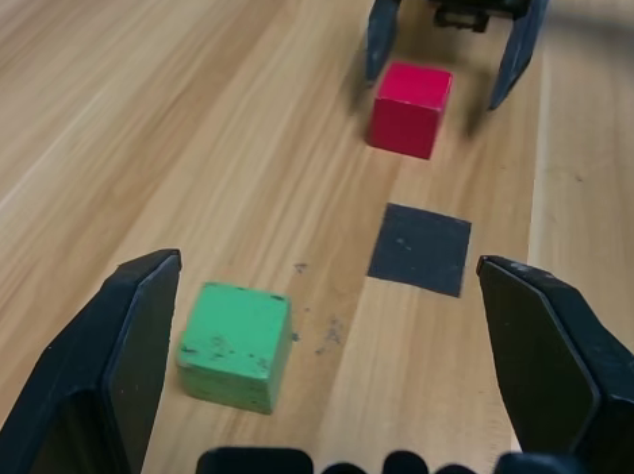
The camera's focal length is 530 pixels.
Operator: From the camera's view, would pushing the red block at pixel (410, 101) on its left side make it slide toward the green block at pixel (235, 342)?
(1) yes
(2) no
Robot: (2)
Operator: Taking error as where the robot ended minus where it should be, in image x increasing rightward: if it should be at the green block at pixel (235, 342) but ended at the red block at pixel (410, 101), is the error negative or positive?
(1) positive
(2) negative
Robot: (1)
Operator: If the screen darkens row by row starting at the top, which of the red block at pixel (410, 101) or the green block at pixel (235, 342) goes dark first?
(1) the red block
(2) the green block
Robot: (1)
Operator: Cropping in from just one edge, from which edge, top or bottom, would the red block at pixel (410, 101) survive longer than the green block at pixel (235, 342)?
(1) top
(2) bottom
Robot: (2)
